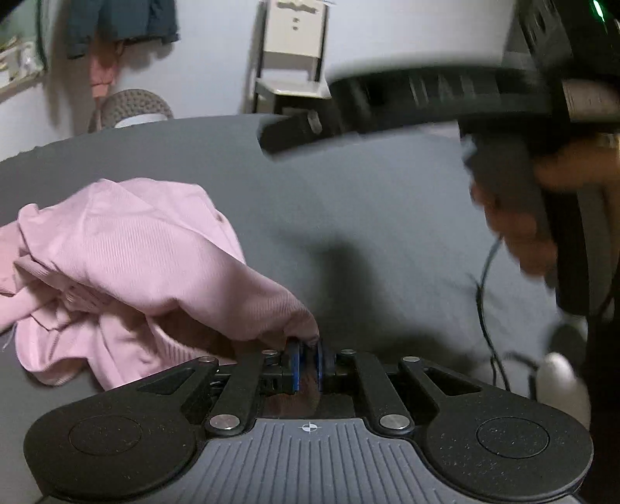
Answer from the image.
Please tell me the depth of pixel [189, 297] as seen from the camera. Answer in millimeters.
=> Its depth is about 131 mm.
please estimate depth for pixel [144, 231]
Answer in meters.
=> It's about 0.132 m away.
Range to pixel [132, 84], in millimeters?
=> About 1107 mm from the camera.
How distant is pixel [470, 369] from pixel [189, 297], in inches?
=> That's roughly 10.1 in.
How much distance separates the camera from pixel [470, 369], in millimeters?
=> 246 mm from the camera.
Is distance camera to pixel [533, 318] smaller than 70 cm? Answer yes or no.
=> yes
